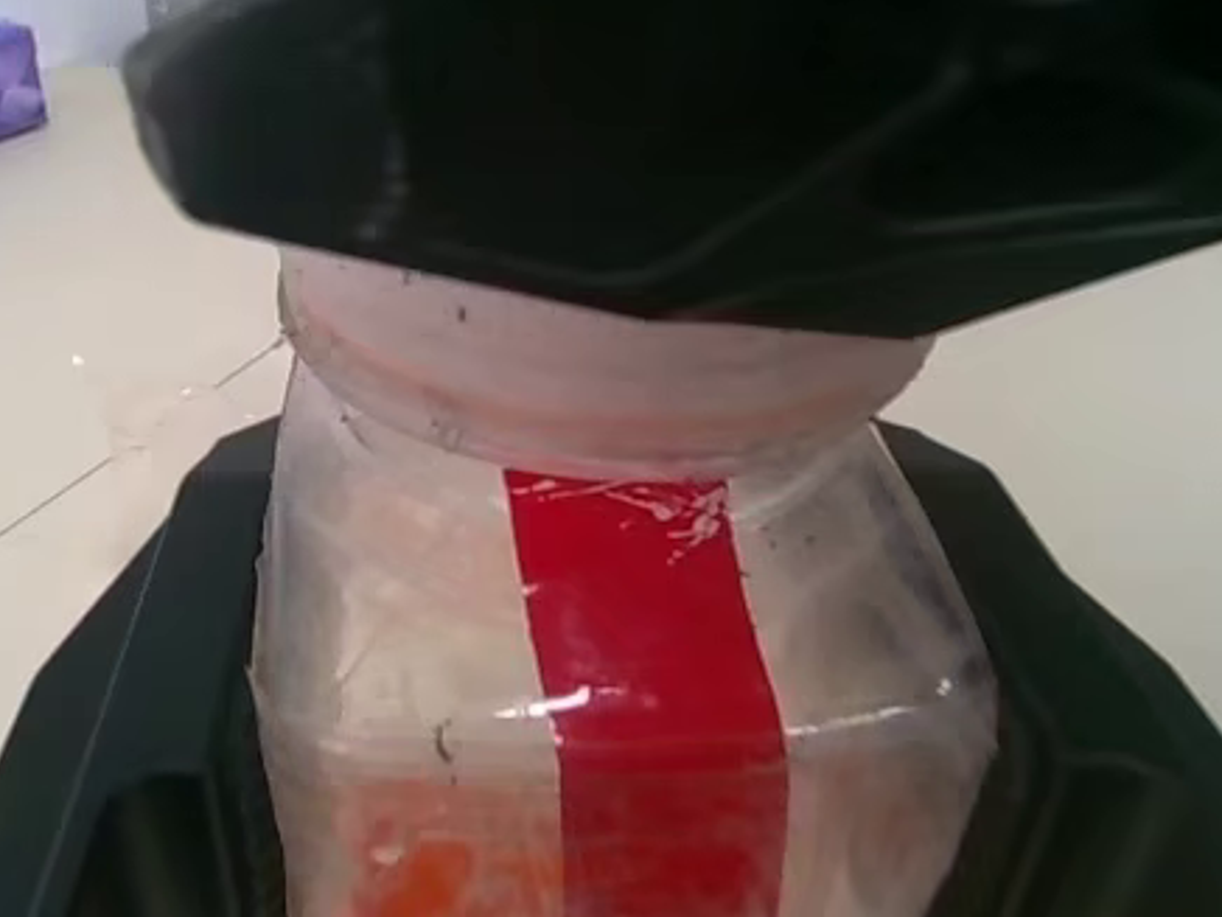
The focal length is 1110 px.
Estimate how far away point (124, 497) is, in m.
0.329
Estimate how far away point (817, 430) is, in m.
0.062
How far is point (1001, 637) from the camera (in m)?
0.062
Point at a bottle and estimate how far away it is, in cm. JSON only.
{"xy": [623, 685], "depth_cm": 5.7}
